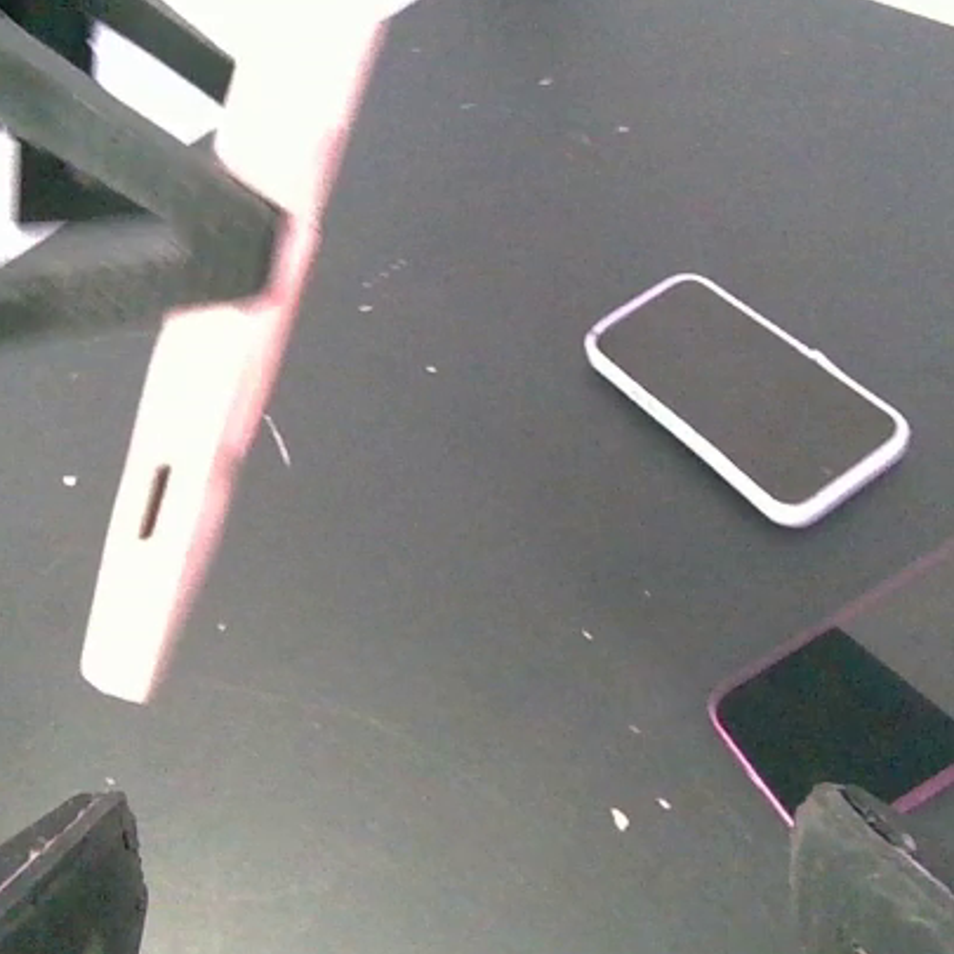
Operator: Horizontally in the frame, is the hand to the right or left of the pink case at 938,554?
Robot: left
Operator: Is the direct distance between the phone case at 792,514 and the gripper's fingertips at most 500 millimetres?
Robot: yes
